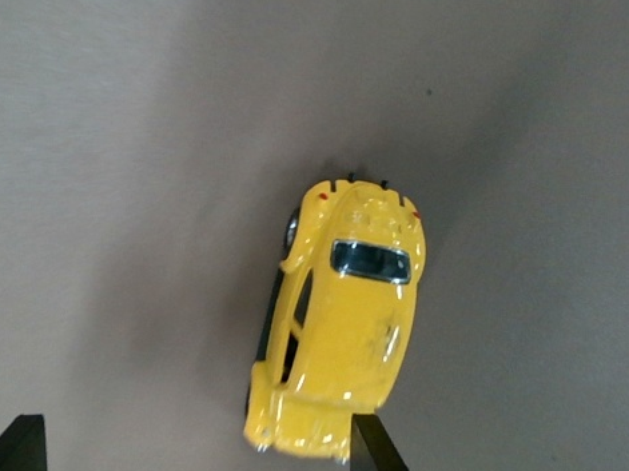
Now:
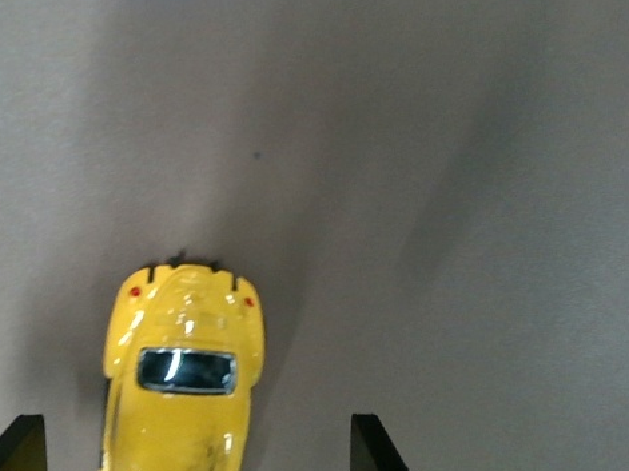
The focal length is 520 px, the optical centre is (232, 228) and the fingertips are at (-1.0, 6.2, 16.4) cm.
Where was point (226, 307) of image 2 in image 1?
[399, 217]
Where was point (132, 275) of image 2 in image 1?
[317, 185]
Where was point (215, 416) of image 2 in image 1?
[395, 300]
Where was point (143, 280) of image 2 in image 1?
[327, 189]
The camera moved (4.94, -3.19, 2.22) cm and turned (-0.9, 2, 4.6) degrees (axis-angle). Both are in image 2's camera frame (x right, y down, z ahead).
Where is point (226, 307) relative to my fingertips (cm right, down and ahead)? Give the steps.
Same point in image 1: (399, 217)
Lens distortion: small
Without the rotation = (399, 217) rotated by (0.9, -2, -4.6) degrees = (378, 196)
Shift in x = 378 − 226 = 152 px
Pixels from centre = 378 − 232 = 146 px
Depth = (focal length × move right − pixels from centre × move ahead) / shift = (520 × 4.94 − 146 × 2.22) / 152 = (2568.8 − 324.12) / 152 = 2244.68 / 152 = 14.8 cm
Right of the camera = (x − centre x) × depth / focal length = (226 − 232) × 14.8 / 520 = -0.2 cm
Down from the camera = (y − centre y) × depth / focal length = (307 − 228) × 14.8 / 520 = 2.2 cm
Offset = (right, down, depth) − fingertips = (-0.2, 2.2, 14.8) − (-1.0, 6.2, 16.4) = (0.8, -4.0, -1.6) cm
Is that point where the fingertips would close? no
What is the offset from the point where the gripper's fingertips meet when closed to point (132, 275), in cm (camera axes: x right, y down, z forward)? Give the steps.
Same point in image 1: (317, 185)
Lens distortion: small
Without the rotation = (317, 185) rotated by (0.9, -2, -4.6) degrees = (295, 171)
Shift in x = 295 − 132 = 163 px
Pixels from centre = 295 − 232 = 63 px
Depth = (focal length × move right − pixels from centre × move ahead) / shift = (520 × 4.94 − 63 × 2.22) / 163 = (2568.8 − 139.86) / 163 = 2428.94 / 163 = 14.9 cm
Right of the camera = (x − centre x) × depth / focal length = (132 − 232) × 14.9 / 520 = -2.9 cm
Down from the camera = (y − centre y) × depth / focal length = (275 − 228) × 14.9 / 520 = 1.3 cm
Offset = (right, down, depth) − fingertips = (-2.9, 1.3, 14.9) − (-1.0, 6.2, 16.4) = (-1.9, -4.9, -1.5) cm
Is that point where the fingertips would close? no
